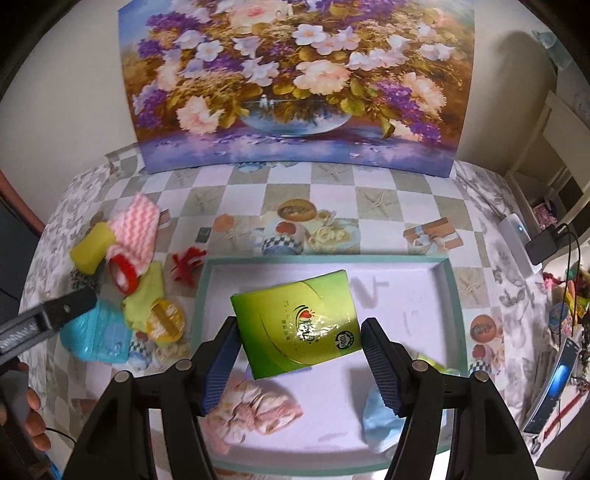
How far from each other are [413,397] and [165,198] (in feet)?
1.372

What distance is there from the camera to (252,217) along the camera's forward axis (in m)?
0.305

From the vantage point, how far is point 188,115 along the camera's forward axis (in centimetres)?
28.8

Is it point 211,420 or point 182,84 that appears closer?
point 211,420

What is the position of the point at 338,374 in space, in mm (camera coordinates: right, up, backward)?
(41, -120, -211)

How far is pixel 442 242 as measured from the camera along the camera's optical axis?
10.84 inches

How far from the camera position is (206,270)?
9.54 inches

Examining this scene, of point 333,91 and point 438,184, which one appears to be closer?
point 333,91

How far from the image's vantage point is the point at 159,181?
0.360m

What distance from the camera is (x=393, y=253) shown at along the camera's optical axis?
271 mm

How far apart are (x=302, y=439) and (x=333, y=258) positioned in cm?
20.1

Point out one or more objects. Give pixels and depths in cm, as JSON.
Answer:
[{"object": "white tray", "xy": [453, 295], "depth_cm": 22.1}, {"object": "pink plush", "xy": [254, 410], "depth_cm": 17.8}, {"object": "flower painting", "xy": [295, 85], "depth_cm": 25.6}, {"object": "green tissue pack", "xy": [297, 323], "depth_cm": 10.9}, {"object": "light blue cloth", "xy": [379, 425], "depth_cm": 16.5}]

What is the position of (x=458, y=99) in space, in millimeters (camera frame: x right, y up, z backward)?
(253, 254, -220)

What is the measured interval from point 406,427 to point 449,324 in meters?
0.232

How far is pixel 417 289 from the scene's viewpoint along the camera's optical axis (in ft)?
0.812

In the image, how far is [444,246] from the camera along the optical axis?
0.273 metres

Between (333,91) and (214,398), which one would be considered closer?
(214,398)

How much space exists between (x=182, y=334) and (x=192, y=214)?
178 mm
